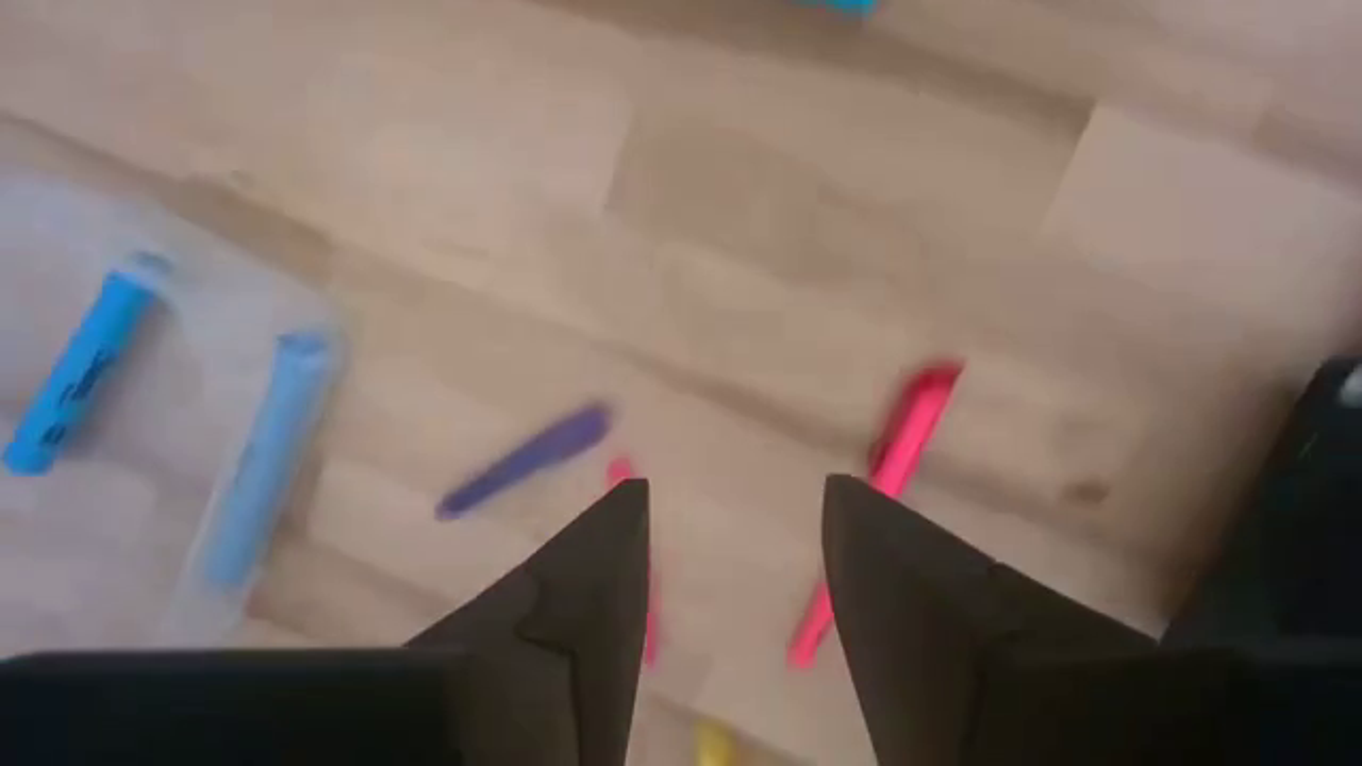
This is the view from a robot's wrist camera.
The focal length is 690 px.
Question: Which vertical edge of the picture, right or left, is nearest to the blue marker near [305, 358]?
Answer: left

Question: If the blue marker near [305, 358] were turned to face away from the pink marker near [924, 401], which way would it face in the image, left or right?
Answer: left

